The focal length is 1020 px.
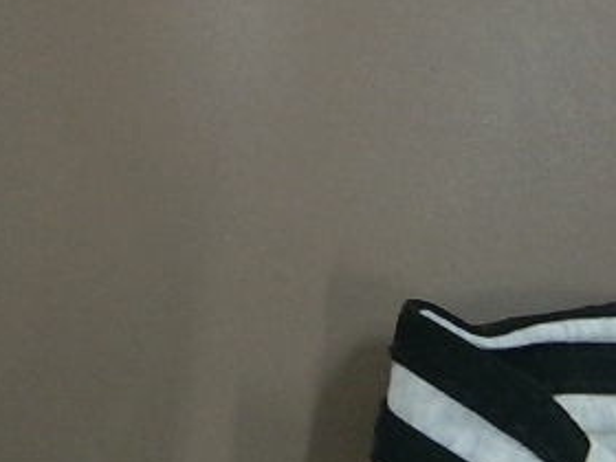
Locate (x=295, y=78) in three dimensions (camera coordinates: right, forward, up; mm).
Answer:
(-3, 254, 38)

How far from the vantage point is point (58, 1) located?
0.244 metres

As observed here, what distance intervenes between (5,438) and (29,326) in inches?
0.93

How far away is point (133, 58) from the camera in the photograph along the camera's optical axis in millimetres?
244

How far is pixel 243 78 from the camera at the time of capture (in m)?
0.250

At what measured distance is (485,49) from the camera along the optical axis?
272 millimetres

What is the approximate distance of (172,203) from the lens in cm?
23.4

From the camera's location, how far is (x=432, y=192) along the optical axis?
253mm

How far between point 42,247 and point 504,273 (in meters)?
0.109

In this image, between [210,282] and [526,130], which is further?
[526,130]

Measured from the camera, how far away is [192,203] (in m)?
0.236

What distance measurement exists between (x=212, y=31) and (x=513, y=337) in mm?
103

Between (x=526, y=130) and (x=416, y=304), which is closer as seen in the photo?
(x=416, y=304)

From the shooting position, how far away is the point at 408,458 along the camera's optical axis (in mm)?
218

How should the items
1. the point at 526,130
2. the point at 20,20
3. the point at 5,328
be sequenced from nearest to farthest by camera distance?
the point at 5,328 < the point at 20,20 < the point at 526,130

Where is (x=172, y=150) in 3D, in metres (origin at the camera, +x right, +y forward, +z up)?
(-0.032, 0.239, 0.019)

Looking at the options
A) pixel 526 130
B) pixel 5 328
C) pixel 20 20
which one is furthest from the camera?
pixel 526 130

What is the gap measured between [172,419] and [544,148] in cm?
11.8

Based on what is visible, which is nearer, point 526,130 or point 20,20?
point 20,20

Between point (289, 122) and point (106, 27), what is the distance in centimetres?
5.0

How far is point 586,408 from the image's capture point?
239mm

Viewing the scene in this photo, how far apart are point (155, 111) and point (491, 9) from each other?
98 mm

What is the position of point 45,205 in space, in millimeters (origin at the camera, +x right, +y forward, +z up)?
(-59, 226, 6)
